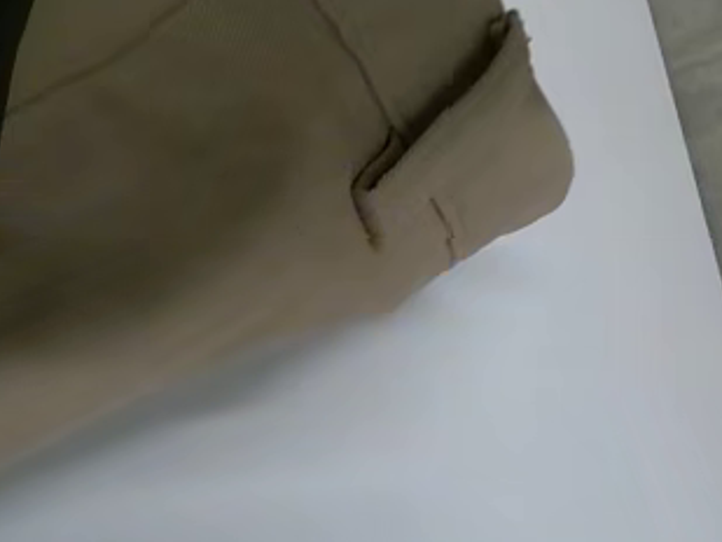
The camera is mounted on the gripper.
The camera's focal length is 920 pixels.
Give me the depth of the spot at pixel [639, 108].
Approx. 53.0 centimetres.

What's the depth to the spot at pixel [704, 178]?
Approx. 54.9 centimetres.

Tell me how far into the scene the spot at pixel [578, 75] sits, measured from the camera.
Approx. 50.0 centimetres.

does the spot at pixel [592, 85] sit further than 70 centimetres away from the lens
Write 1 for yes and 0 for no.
0

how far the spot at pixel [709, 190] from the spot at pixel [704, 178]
Approx. 0.8 centimetres.

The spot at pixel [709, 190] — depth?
Approx. 54.6 centimetres.

